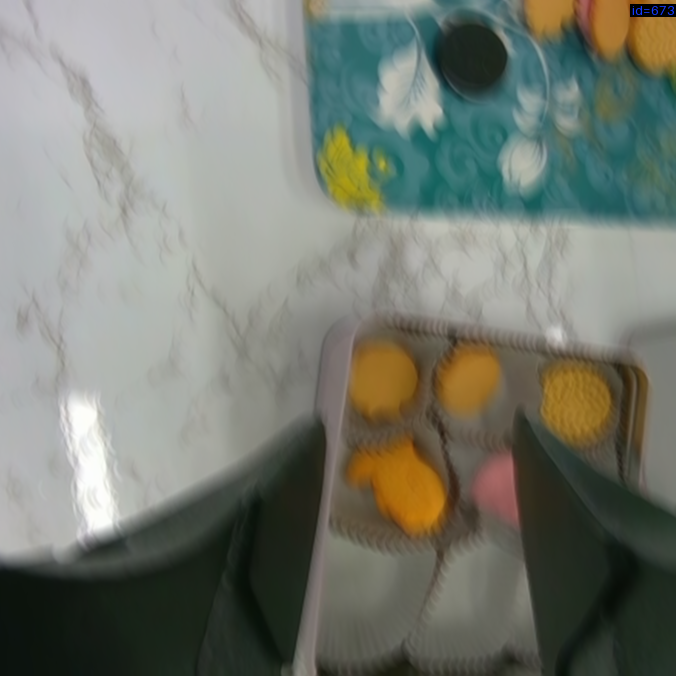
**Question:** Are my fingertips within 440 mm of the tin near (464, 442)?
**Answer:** yes

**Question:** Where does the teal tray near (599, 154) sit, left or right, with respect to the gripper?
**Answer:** Hmm, right.

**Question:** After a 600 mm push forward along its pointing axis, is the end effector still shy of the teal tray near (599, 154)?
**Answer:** no

